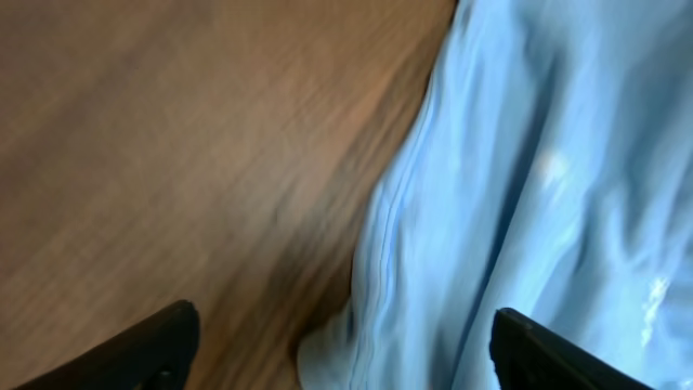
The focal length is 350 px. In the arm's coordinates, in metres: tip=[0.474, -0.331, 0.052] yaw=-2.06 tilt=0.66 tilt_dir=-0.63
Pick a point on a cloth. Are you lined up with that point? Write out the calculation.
Cloth: pixel (531, 217)
Going straight down, the gripper lands at: (331, 300)
Error right in the picture ≈ 0.088 m
Error up in the picture ≈ 0.037 m
Picture right, in the arm's axes = (cos(yaw), sin(yaw)) = (cos(-2.06), sin(-2.06)) = (-0.470, -0.883)
Picture up, in the arm's axes = (-sin(yaw), cos(yaw)) = (0.883, -0.470)
Move = error right × picture right + error up × picture up = 0.088 × (-0.470, -0.883) + 0.037 × (0.883, -0.470) = (-0.009, -0.095) m
Goal = tip + move = (0.474, -0.331) + (-0.009, -0.095) = (0.465, -0.426) m
Length of the move = √((-0.009)² + (-0.095)²) = 0.095 m
Lined up (within 0.02 m)? 0.095 ≥ 0.02, so no
